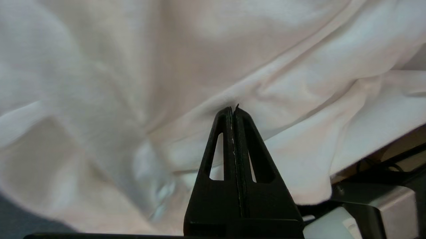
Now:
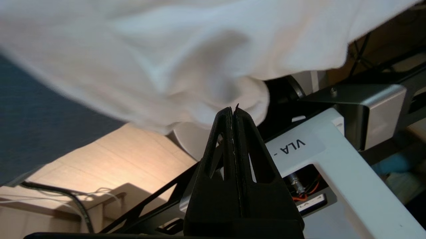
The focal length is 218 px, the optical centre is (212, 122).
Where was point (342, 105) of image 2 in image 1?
[351, 204]
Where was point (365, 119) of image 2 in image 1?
[380, 222]
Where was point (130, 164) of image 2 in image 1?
out of view
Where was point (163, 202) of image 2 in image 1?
out of view
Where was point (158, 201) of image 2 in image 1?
out of view
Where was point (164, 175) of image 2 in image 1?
out of view
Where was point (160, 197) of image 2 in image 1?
out of view
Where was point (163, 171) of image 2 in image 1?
out of view
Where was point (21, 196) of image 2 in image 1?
out of view
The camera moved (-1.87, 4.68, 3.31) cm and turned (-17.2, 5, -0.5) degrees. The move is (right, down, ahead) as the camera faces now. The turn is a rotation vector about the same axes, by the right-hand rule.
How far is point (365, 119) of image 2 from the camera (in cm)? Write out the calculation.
In image 1: (380, 222)
Lens distortion: small
Without the rotation = (380, 222) rotated by (17.2, -5, 0.5) degrees = (339, 148)
Parallax in y = 148 - 119 = 29 px
Pixels from centre = 148 - 122 = 26 px
Depth = (focal length * move down - pixels from centre * move ahead) / parallax = (218 * 4.68 - 26 * 3.31) / 29 = (1020.24 - 86.06) / 29 = 934.18 / 29 = 32.2 cm
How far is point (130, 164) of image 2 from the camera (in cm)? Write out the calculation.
In image 1: out of view, so can't triangulate
Depth ≈ 110.6 cm
